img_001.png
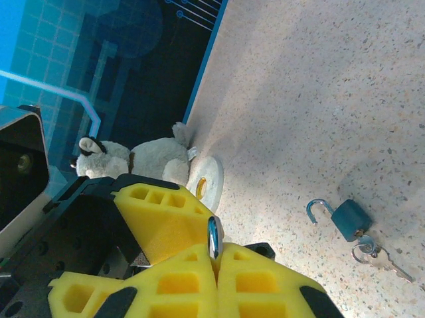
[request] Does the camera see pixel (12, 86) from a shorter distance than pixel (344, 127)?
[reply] No.
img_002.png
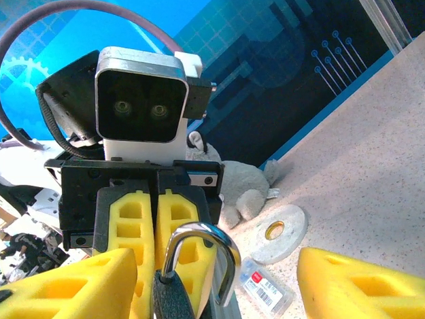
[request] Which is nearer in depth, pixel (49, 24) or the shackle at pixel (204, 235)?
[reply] The shackle at pixel (204, 235).
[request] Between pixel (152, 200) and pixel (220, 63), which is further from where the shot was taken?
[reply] Pixel (220, 63).
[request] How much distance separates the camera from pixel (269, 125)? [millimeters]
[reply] 754 millimeters.
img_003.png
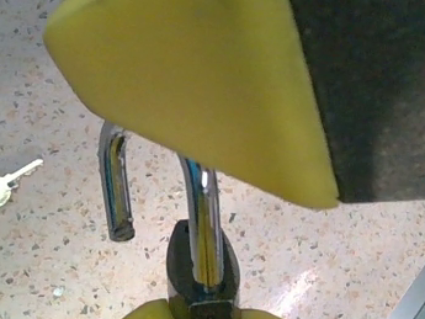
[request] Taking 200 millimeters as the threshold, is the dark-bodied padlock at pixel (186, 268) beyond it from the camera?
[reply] No.
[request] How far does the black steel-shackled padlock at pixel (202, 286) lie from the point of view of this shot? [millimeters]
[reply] 76 millimeters.
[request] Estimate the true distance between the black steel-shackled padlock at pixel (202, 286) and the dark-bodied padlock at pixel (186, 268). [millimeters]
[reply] 6 millimeters.
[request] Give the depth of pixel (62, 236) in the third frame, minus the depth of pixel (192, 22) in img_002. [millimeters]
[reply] -463 millimeters.
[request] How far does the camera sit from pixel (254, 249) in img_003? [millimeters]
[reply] 232 millimeters.
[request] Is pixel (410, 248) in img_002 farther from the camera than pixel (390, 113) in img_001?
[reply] Yes.
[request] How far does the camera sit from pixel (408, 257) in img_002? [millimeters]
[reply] 290 millimeters.
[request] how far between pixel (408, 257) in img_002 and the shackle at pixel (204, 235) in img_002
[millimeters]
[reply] 310 millimeters.
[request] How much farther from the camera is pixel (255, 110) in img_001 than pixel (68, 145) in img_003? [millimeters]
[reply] 177 millimeters.
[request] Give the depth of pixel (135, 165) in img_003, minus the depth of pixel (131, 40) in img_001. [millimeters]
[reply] -427 millimeters.
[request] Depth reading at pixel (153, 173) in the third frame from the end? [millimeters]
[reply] 538 millimeters.
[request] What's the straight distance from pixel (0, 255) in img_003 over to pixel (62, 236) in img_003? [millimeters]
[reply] 25 millimeters.
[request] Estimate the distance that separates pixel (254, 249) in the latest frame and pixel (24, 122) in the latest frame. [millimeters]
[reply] 121 millimeters.
